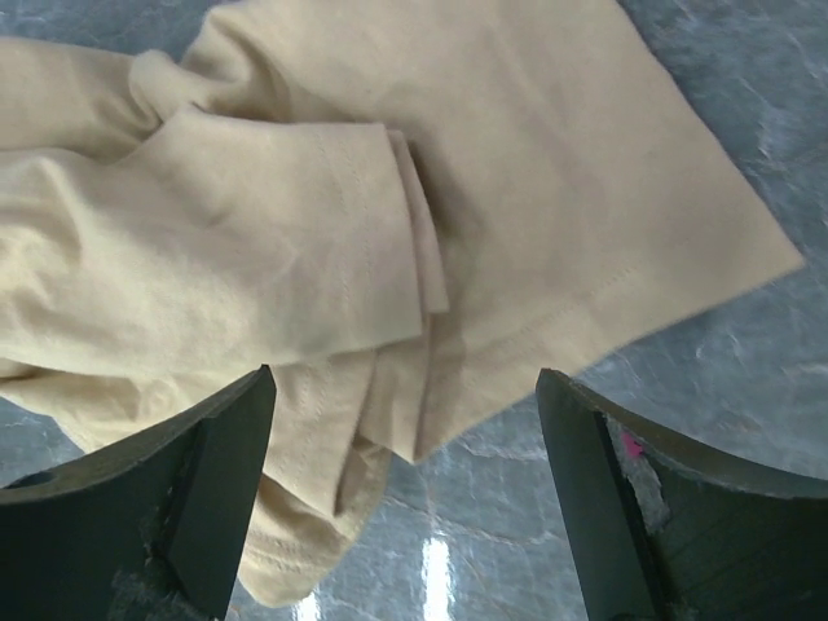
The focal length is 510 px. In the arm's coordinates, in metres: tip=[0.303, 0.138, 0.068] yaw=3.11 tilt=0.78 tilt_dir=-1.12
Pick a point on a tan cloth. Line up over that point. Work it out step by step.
Tan cloth: pixel (216, 214)
Where the gripper would land: (457, 345)
Gap right in the picture ≈ -0.078 m
Gap up in the picture ≈ 0.049 m
Picture right, in the arm's axes = (cos(yaw), sin(yaw)) = (cos(3.11), sin(3.11)) = (-1.000, 0.032)
Picture up, in the arm's axes = (-sin(yaw), cos(yaw)) = (-0.032, -1.000)
Move = gap right * picture right + gap up * picture up = -0.078 * (-1.000, 0.032) + 0.049 * (-0.032, -1.000) = (0.076, -0.051) m
New position = tip + move = (0.303, 0.138) + (0.076, -0.051) = (0.379, 0.087) m
Length of the move = sqrt(0.076^2 + (-0.051)^2) = 0.092 m
Lined up already (within 0.02 m)? 0.092 >= 0.02, so no
